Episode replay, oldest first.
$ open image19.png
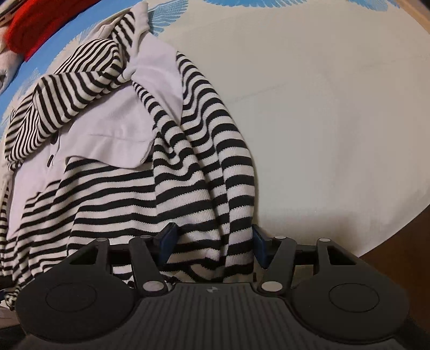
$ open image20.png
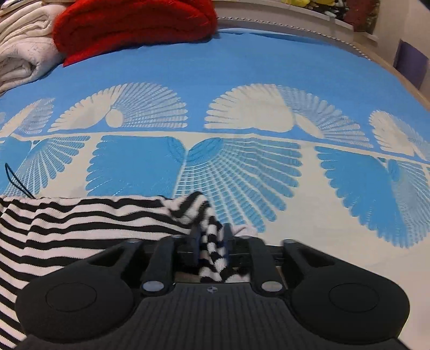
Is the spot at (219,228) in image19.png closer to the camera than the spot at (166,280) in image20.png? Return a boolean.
false
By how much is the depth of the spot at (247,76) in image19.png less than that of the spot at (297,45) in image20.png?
33.8 cm
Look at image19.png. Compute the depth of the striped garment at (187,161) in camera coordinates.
about 17.1 cm
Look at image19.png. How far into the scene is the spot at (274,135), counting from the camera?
about 18.9 cm
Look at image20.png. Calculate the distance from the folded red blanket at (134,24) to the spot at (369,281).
about 72.3 cm
